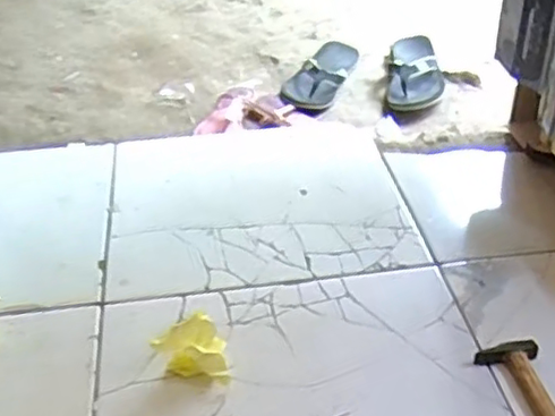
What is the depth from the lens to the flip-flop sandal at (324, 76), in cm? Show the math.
Edge pixels: (341, 42), (299, 109)
True span across the line of sight ~ 15.8 cm
Apparent span = sqrt((341 - 299)**2 + (109 - 42)**2) = 79 px
Focal length ~ 720 px
Distance = focal length * true span / apparent span = 720 * 15.8 / 79 = 144.0 cm
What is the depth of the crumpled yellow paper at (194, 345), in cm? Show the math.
Edge pixels: (150, 344), (226, 344)
True span across the line of sight ~ 7.7 cm
Apparent span = 226 - 150 = 76 px
Distance = focal length * true span / apparent span = 720 * 7.7 / 76 = 72.9 cm
